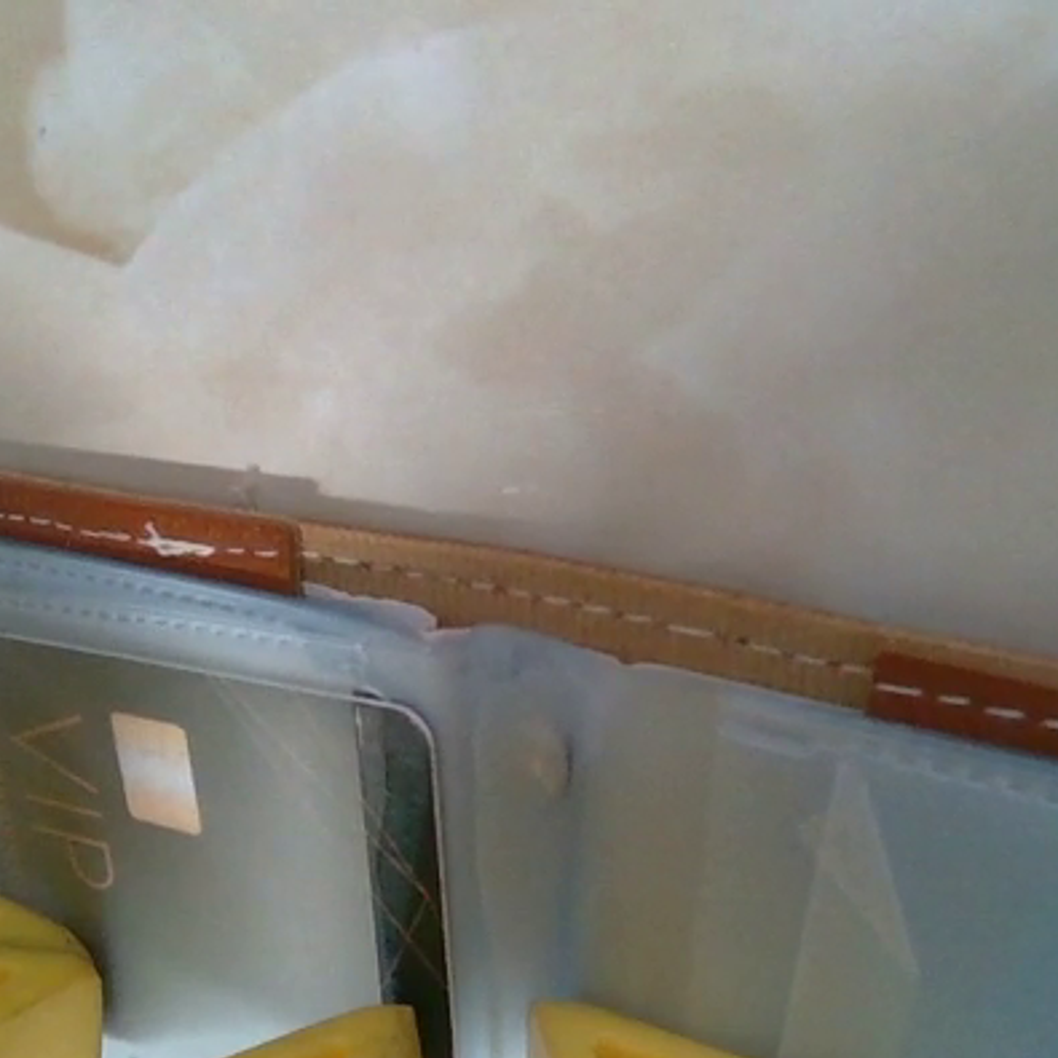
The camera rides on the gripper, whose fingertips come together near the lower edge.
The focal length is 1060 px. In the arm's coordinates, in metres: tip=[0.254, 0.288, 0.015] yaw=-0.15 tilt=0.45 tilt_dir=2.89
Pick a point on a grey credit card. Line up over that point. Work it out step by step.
Grey credit card: at (231, 831)
Going straight down, the gripper lands at: (473, 1052)
Gap right in the picture ~ -0.024 m
Gap up in the picture ~ 0.017 m
Picture right, in the arm's axes = (cos(yaw), sin(yaw)) = (cos(-0.15), sin(-0.15)) = (0.989, -0.149)
Picture up, in the arm's axes = (-sin(yaw), cos(yaw)) = (0.149, 0.989)
Move = gap right * picture right + gap up * picture up = -0.024 * (0.989, -0.149) + 0.017 * (0.149, 0.989) = (-0.021, 0.020) m
Target = tip + move = (0.254, 0.288) + (-0.021, 0.020) = (0.233, 0.308) m
Length of the move = sqrt((-0.021)**2 + 0.020**2) = 0.029 m
Lined up before the move (within 0.02 m)? 0.029 >= 0.02, so no
